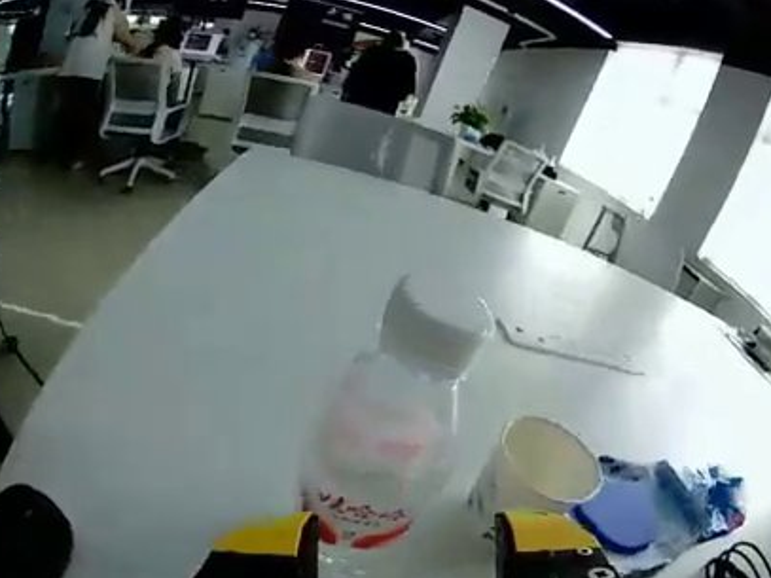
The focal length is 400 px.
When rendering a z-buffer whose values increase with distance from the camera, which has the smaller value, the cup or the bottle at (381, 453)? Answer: the bottle
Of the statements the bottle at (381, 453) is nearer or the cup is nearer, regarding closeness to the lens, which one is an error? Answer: the cup is nearer
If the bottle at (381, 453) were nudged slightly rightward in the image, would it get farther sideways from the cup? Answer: no
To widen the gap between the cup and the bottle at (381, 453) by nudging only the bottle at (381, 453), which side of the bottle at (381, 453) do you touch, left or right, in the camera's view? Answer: right
